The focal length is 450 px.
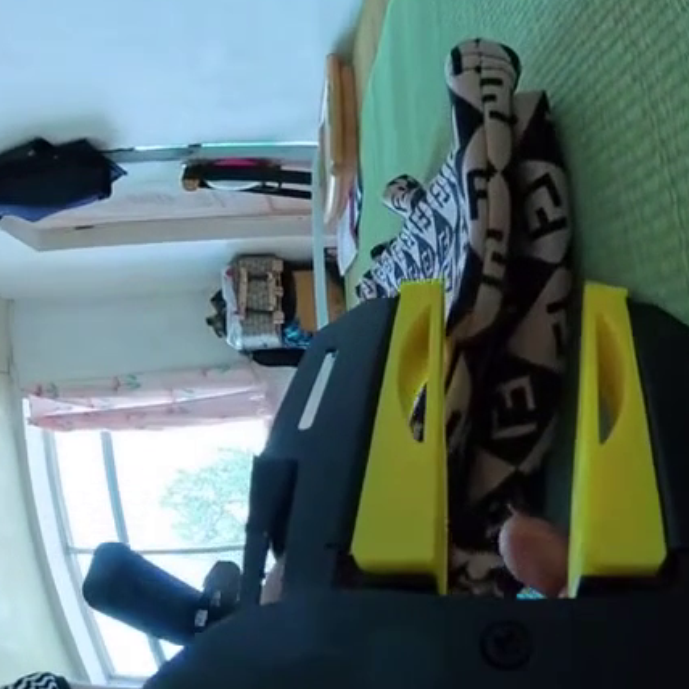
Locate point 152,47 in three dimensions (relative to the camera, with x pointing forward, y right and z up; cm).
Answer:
(123.9, -68.7, 88.0)

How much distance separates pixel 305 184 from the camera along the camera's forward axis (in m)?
1.970

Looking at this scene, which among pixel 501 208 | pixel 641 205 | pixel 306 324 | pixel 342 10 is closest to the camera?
pixel 641 205

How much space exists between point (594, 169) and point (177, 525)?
17.105 ft

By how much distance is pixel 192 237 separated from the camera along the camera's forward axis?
3089 mm

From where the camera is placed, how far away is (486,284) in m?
0.203

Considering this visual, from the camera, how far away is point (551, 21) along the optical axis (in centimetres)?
21.4

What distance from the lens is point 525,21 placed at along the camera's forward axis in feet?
0.815

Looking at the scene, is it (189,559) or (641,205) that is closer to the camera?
(641,205)

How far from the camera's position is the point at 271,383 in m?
4.288

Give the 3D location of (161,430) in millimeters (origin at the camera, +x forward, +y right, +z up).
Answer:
(4297, -1769, -810)

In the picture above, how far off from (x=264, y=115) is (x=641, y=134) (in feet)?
5.827

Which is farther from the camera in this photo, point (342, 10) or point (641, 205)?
point (342, 10)

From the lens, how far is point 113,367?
14.010ft

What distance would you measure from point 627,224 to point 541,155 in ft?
0.219

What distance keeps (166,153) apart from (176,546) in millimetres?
4100

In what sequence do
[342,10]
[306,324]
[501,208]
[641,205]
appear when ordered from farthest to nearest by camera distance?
[306,324] → [342,10] → [501,208] → [641,205]

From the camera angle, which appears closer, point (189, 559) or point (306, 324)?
point (306, 324)

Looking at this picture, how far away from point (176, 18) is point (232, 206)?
1.735m

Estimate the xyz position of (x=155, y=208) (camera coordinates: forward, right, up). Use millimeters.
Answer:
(2743, -1224, 789)

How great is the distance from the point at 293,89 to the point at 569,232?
1.580 metres

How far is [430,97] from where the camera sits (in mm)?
505

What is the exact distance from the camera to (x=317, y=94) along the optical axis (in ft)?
5.053
